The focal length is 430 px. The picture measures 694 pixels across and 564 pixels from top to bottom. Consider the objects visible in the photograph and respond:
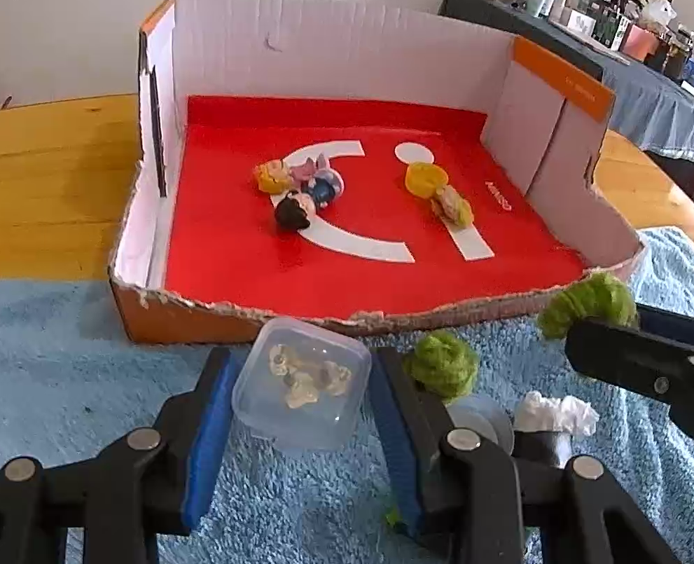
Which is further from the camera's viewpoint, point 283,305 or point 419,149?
point 419,149

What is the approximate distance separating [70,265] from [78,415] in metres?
0.10

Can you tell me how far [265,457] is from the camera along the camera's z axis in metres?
0.16

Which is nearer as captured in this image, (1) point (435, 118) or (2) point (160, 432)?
(2) point (160, 432)

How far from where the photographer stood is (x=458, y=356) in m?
0.16

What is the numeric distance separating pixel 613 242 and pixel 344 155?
201 mm

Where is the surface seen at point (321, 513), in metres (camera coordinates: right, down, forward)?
(-0.008, 0.087, 0.145)

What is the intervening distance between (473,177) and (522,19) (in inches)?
33.78

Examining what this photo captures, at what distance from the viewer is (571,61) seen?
2.496 ft

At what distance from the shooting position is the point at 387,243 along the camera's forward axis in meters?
0.25

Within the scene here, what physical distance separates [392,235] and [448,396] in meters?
0.12

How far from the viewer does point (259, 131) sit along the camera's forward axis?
0.31 metres

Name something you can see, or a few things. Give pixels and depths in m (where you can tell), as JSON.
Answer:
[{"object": "round clear lid", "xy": [476, 418]}, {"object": "cardboard box", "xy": [337, 50], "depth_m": 0.290}, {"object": "yellow cup", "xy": [424, 178], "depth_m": 0.292}, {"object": "wooden table", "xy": [7, 183], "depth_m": 0.238}, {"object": "small clear plastic container", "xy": [302, 384]}, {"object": "green toy", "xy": [592, 300], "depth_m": 0.127}]

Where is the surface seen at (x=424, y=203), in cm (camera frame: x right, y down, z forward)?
(5.3, -5.3, 28.7)

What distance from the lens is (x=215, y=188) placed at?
0.26 metres

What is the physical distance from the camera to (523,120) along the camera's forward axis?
311 millimetres

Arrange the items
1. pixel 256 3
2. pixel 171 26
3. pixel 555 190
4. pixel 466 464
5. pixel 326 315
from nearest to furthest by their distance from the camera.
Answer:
1. pixel 466 464
2. pixel 326 315
3. pixel 171 26
4. pixel 256 3
5. pixel 555 190

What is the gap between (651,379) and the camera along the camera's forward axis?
10.2cm
